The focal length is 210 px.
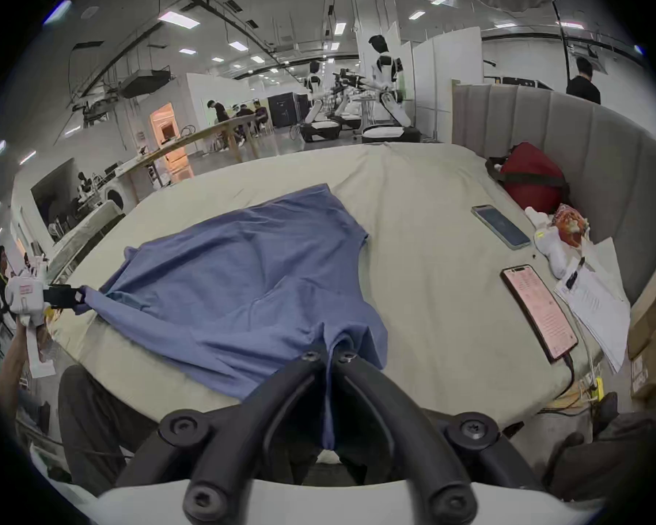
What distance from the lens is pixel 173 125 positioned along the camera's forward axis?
4.668 meters

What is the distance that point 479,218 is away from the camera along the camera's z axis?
0.358 meters

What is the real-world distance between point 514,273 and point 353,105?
200.33 inches

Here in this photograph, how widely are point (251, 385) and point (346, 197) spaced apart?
429 mm

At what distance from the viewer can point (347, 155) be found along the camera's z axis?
0.796 metres

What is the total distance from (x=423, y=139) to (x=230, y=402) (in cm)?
371.8

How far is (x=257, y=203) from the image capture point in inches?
20.96

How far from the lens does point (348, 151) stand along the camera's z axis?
2.813 ft

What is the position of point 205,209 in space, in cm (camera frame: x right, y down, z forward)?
(-39.2, -16.6, 57.8)

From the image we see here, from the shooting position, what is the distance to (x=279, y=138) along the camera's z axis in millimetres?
4683

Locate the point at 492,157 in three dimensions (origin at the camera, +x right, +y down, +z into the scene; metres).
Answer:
(0.572, -0.361, 0.510)

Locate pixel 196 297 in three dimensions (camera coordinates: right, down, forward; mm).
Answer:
(-210, 57, 285)

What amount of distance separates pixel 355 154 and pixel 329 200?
0.500 metres

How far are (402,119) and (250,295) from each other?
261.6cm

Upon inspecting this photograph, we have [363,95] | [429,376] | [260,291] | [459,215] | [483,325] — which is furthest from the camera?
[363,95]

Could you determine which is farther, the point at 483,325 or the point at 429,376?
the point at 483,325

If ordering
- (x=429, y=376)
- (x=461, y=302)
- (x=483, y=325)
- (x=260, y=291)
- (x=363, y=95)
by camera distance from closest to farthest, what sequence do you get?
(x=429, y=376), (x=483, y=325), (x=461, y=302), (x=260, y=291), (x=363, y=95)

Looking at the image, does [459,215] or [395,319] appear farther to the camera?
[459,215]

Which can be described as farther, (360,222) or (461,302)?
(360,222)

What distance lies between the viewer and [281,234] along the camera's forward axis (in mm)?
368

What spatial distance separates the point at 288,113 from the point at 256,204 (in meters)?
7.708

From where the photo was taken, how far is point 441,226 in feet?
1.160

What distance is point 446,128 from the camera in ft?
7.386
